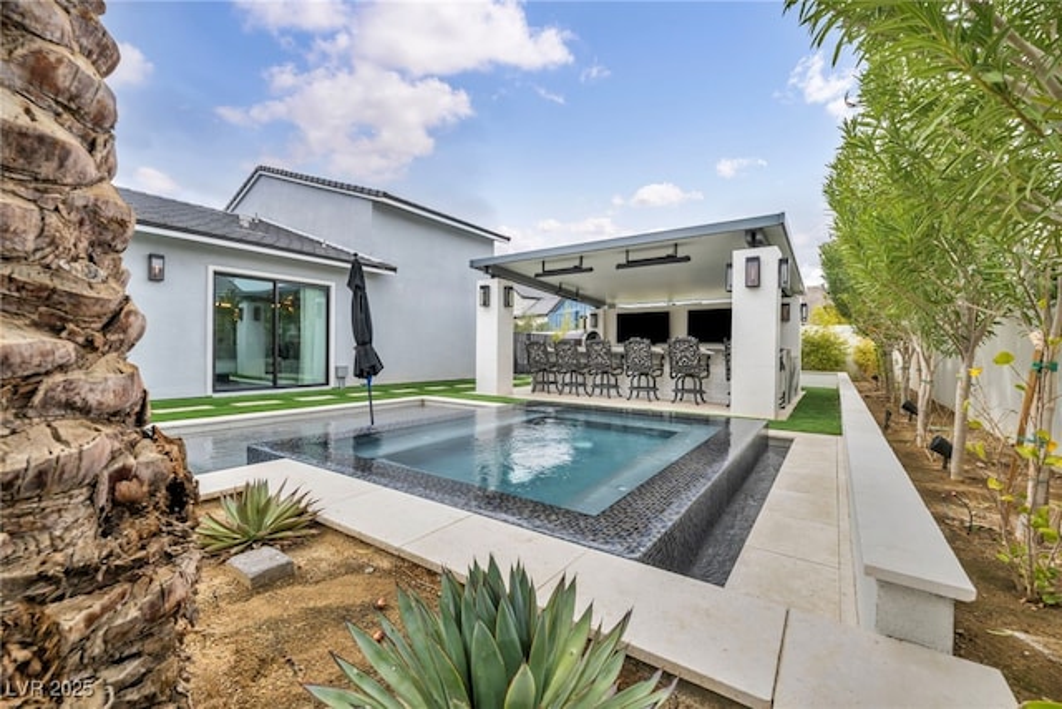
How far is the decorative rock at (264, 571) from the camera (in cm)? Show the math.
Opposite edges: (234, 577), (291, 557)
True size ≈ 33.3 cm
Size in the image = √((291 - 234)² + (577 - 557)²) = 60 px
Focal length ≈ 450 px
Depth = focal length × true size / size in the image = 450 × 33.3 / 60 = 249.7 cm
